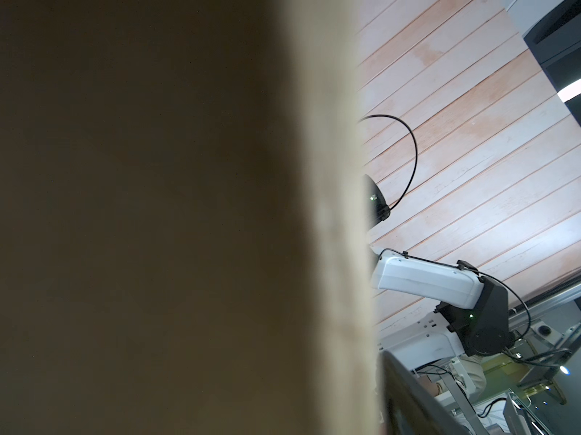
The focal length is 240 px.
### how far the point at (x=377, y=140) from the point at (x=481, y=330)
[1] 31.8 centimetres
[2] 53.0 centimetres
[2]

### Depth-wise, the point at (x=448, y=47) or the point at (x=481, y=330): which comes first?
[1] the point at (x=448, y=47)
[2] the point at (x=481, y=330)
[2]

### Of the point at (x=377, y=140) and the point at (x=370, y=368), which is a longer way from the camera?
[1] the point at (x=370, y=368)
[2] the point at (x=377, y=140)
[2]

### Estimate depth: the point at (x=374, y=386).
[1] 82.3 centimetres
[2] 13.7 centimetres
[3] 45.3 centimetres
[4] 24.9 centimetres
[2]

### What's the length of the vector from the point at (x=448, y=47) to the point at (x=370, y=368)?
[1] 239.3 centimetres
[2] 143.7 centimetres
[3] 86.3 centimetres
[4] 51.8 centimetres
[3]

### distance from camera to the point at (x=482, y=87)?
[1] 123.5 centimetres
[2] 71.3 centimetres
[2]

